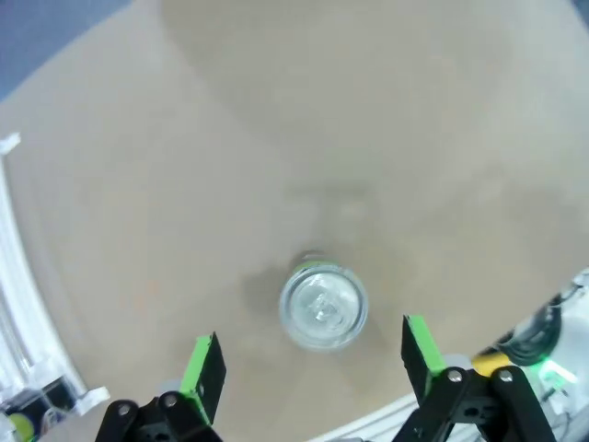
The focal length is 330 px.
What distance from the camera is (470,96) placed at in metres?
0.33

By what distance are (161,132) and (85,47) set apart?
186 mm

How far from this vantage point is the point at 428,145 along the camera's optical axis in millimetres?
334

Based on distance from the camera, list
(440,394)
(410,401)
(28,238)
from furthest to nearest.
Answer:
(410,401), (28,238), (440,394)

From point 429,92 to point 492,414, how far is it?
1.114 ft

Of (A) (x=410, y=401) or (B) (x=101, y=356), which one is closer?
(B) (x=101, y=356)

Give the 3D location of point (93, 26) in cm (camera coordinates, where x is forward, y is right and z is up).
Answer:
(31.5, -27.6, 28.1)

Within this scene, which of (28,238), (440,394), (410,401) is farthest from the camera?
(410,401)

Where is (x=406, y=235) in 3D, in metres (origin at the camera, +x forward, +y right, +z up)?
(0.338, 0.110, 0.003)

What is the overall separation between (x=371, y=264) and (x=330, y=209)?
2.80 inches

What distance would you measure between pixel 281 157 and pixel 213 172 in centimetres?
7.2

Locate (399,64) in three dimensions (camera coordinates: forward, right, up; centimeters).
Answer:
(32.8, 11.0, 19.4)

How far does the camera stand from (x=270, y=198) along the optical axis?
333mm

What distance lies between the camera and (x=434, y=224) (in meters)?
0.34

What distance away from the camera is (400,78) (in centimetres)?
32.9

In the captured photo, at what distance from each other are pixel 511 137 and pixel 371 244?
0.730 feet

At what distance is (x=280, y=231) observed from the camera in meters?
0.34

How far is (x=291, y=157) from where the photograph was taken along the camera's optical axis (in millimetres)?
331

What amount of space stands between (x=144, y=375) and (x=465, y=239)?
15.66 inches

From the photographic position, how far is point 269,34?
323 mm

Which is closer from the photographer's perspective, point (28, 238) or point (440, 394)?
point (440, 394)

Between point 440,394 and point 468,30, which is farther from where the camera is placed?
point 468,30

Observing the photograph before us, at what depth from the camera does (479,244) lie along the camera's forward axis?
34.1cm
